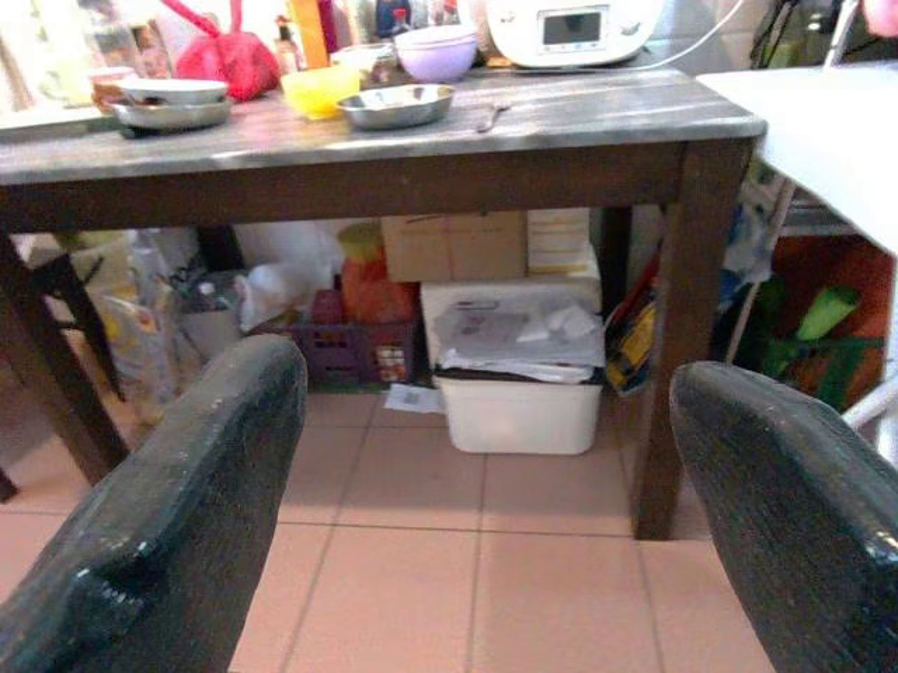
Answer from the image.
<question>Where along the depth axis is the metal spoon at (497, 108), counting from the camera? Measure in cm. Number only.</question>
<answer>73</answer>
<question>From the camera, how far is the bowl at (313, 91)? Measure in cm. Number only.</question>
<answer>75</answer>
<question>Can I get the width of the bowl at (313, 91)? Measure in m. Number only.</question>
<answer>0.06</answer>
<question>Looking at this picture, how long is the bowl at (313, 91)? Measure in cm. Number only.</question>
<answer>10</answer>
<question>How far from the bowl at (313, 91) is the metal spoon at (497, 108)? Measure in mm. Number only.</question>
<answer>245</answer>
